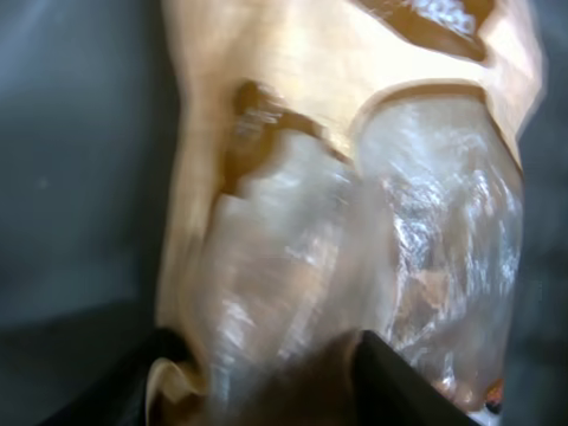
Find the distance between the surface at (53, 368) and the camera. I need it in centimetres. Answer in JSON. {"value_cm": 10.0}
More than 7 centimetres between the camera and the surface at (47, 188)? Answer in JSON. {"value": true}
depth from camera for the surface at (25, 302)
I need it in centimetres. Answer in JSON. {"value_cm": 9.9}
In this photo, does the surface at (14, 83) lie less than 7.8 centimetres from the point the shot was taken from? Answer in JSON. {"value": false}
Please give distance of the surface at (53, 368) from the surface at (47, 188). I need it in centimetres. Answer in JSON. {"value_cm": 5.0}
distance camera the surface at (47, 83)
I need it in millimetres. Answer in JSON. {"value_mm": 108}
